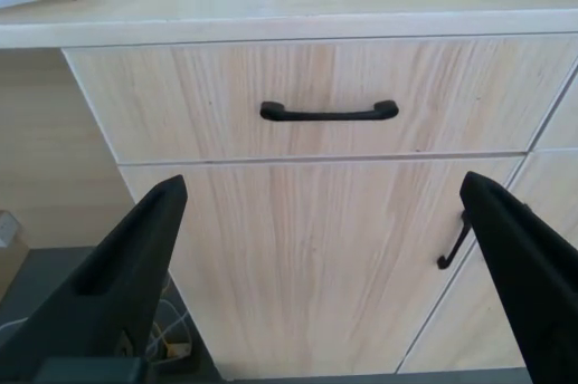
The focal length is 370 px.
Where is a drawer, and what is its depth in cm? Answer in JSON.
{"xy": [329, 134], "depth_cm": 37.0}
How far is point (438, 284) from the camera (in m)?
0.665
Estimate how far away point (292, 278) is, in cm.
60.5
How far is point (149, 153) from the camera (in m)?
0.373
